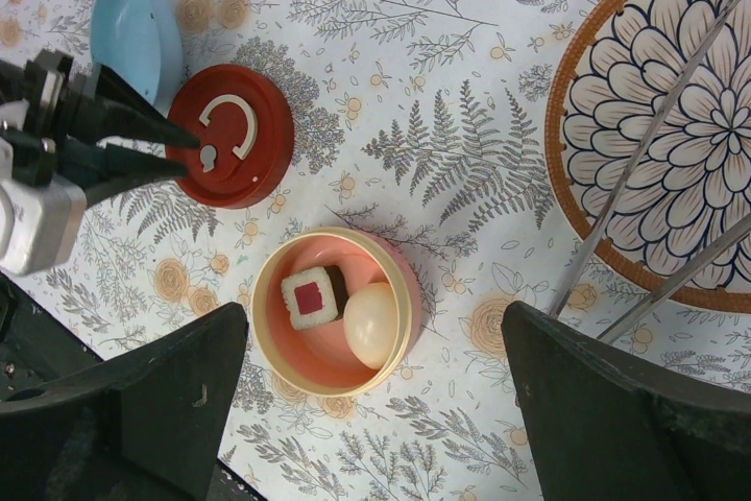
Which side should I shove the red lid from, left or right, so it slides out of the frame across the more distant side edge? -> left
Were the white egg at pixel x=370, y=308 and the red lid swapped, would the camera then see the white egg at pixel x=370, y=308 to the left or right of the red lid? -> left
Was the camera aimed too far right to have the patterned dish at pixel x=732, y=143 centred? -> no
